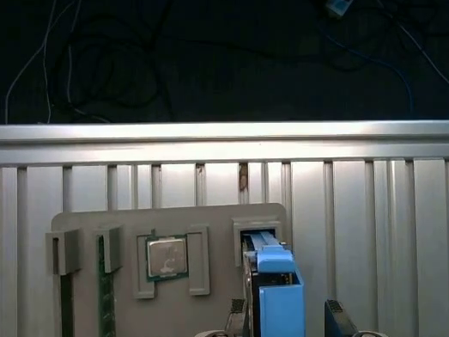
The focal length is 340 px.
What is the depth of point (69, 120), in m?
1.13
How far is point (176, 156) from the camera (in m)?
0.31
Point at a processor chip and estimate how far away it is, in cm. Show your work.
Location: (166, 251)
Endpoints: (165, 236), (167, 278)
Apparent span = √((167 - 165)² + (278 - 236)²) = 42 px
Physical span ≈ 3.6 cm
Distance from the camera = focal length · physical span / apparent span = 340 · 3.6 / 42 = 29.1 cm
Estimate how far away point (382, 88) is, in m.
1.19
